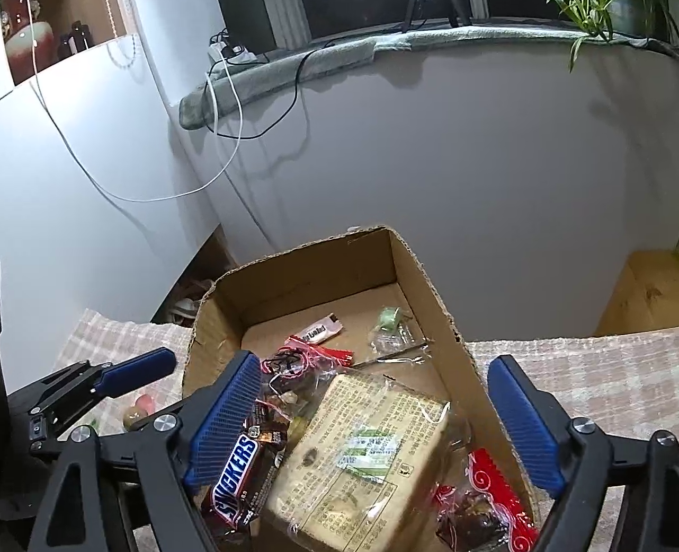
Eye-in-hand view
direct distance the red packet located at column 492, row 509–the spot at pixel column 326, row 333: 7.3 in
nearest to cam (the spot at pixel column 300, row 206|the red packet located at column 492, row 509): the red packet located at column 492, row 509
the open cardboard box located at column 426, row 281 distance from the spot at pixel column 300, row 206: 19.8 in
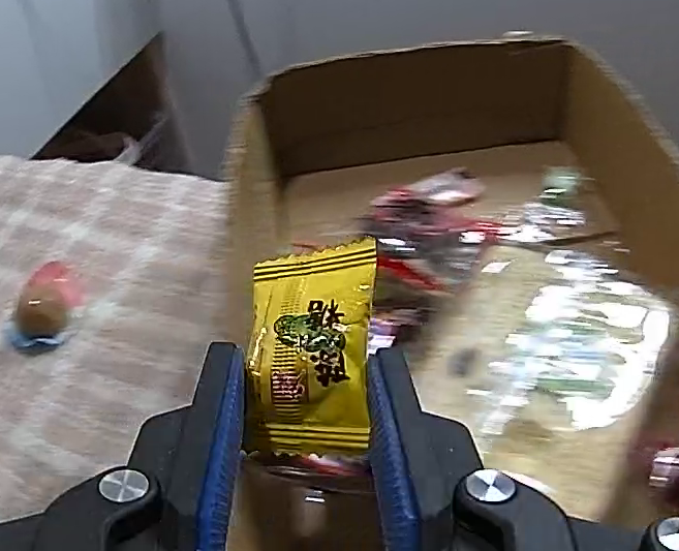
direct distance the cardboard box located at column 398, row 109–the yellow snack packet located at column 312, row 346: 8.1 in
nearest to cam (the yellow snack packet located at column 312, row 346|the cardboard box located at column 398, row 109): the yellow snack packet
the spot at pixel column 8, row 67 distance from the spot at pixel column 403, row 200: 19.0 in
